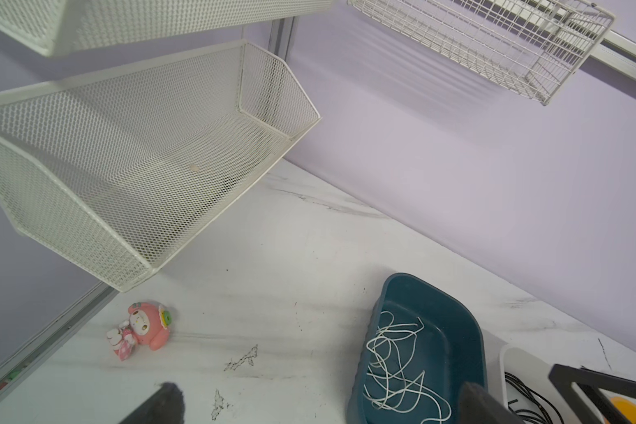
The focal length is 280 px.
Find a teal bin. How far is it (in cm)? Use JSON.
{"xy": [450, 352], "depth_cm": 44.2}
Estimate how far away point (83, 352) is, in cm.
29.9
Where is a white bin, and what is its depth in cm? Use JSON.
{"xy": [113, 156], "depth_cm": 27.6}
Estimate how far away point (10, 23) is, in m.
0.106
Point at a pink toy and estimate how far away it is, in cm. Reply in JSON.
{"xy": [149, 317], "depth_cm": 30.5}
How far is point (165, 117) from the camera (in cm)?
31.3
